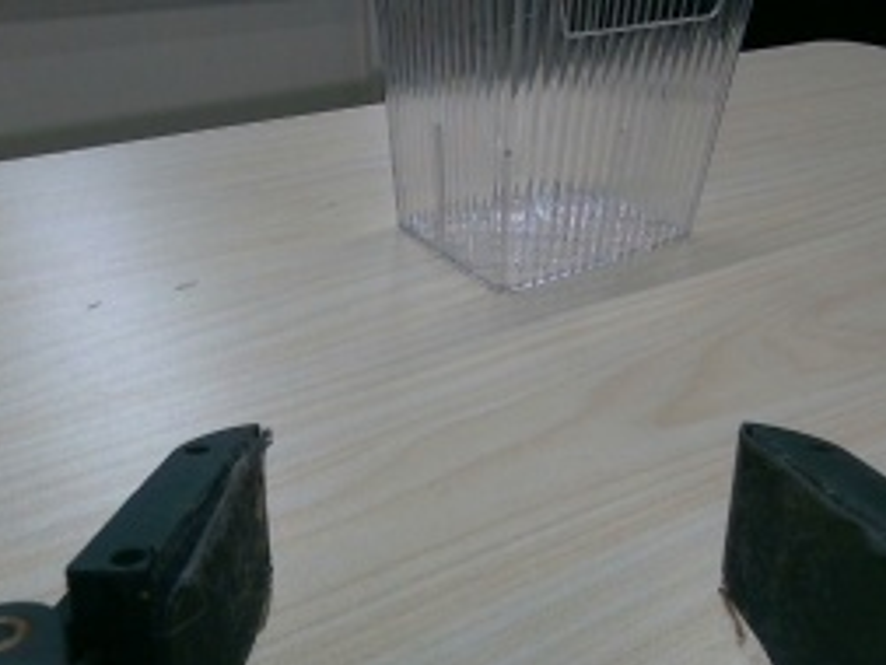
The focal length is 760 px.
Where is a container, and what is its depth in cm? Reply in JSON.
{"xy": [555, 96], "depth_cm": 23.6}
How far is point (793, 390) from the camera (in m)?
0.224
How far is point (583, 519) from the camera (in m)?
0.180
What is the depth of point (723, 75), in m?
0.270
